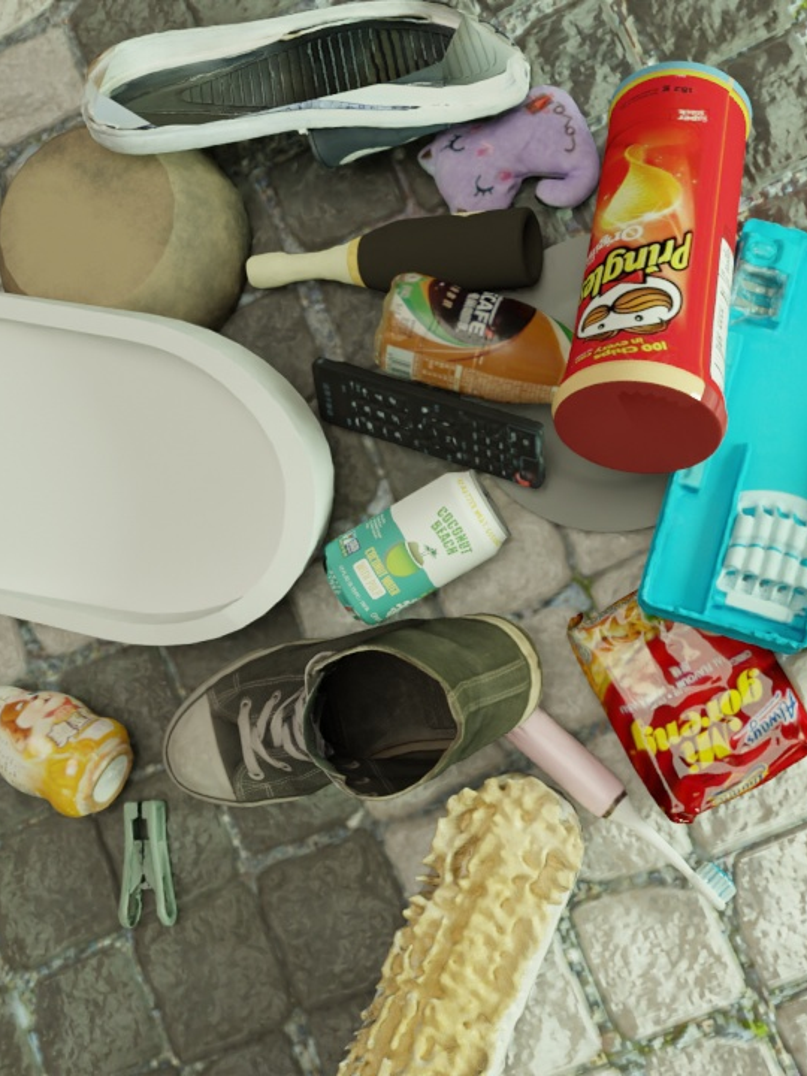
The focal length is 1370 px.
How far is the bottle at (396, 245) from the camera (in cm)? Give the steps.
Edge pixels: (246, 273), (545, 245)
Real size across the view ≈ 18.0 cm
Size in the image = √((545 - 246)² + (273 - 245)²) = 300 px
Depth = focal length · real size / size in the image = 1370 · 18.0 / 300 = 82.2 cm
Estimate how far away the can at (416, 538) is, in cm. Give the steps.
Edge pixels: (334, 594), (490, 503)
Real size across the view ≈ 10.4 cm
Size in the image = √((490 - 334)² + (594 - 503)²) = 181 px
Depth = focal length · real size / size in the image = 1370 · 10.4 / 181 = 78.7 cm
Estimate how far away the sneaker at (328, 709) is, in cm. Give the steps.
Edge pixels: (163, 757), (542, 678)
Real size across the view ≈ 21.0 cm
Size in the image = √((542 - 163)² + (757 - 678)²) = 387 px
Depth = focal length · real size / size in the image = 1370 · 21.0 / 387 = 74.3 cm
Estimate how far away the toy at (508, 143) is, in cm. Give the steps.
Edge pixels: (444, 200), (589, 129)
Real size across the view ≈ 9.7 cm
Size in the image = √((589 - 444)² + (200 - 129)²) = 161 px
Depth = focal length · real size / size in the image = 1370 · 9.7 / 161 = 82.5 cm
